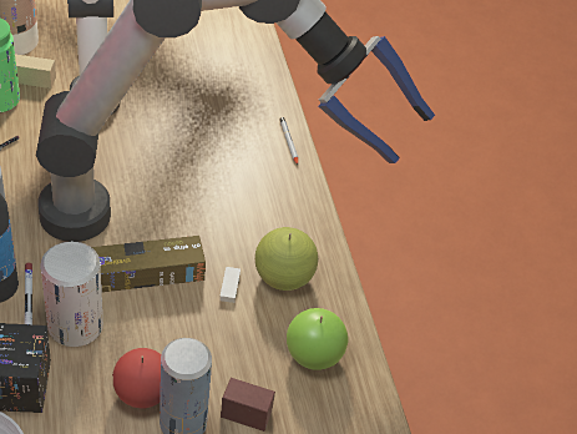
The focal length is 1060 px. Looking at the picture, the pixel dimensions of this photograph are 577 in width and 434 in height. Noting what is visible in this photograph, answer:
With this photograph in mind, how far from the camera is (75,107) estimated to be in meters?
1.215

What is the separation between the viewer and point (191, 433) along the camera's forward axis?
115.6cm

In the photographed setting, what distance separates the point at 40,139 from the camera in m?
1.235

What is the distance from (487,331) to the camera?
7.248 feet

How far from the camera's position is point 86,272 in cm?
116.6

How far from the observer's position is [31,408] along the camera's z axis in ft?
3.844

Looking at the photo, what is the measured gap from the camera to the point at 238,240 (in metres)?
1.383

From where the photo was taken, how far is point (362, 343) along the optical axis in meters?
1.291

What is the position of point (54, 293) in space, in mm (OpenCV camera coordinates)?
(-261, 85, 1170)

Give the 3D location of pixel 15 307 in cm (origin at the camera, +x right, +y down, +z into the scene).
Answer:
(-33.2, 11.0, 127.4)

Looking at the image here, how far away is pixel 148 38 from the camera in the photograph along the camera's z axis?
3.731 feet
